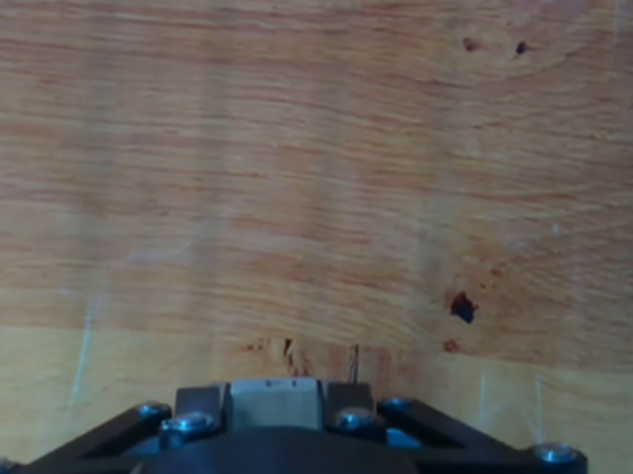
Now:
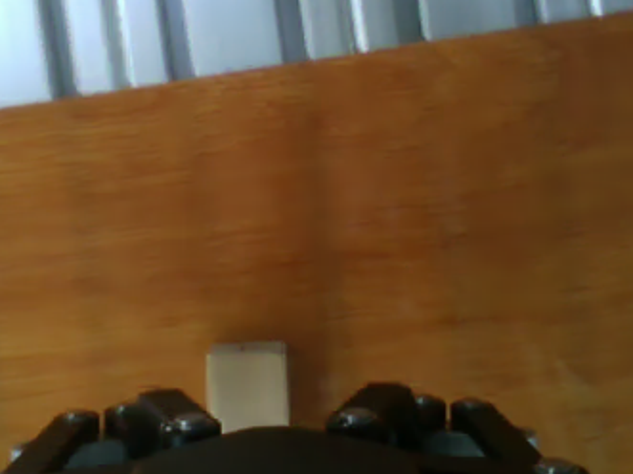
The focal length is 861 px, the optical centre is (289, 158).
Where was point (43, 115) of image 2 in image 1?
out of view
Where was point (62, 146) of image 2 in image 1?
out of view
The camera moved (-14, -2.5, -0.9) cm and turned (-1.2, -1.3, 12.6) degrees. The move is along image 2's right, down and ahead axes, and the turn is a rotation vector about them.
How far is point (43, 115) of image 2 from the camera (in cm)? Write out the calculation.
Same point in image 1: out of view, so can't triangulate
Depth by eye ≈ 30.5 cm
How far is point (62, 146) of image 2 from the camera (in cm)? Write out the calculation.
Same point in image 1: out of view, so can't triangulate
Depth by eye ≈ 30.5 cm
